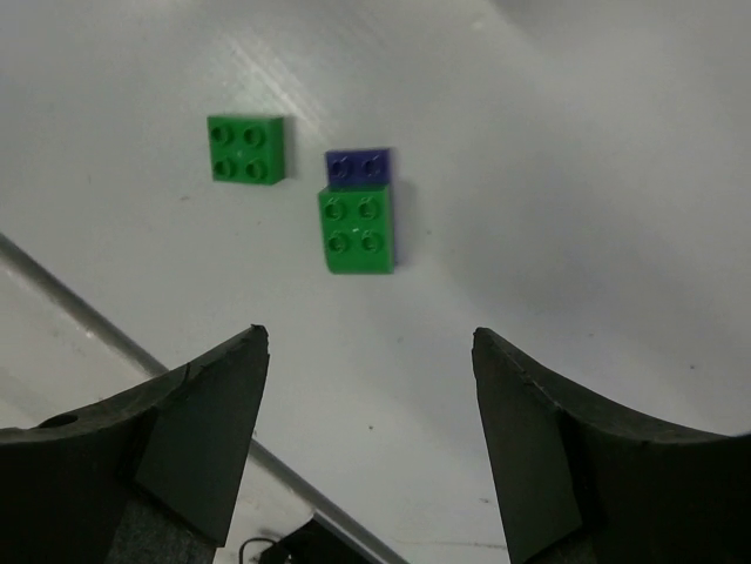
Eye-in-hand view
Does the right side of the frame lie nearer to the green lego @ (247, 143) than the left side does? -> no
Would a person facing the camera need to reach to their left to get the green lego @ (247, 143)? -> no
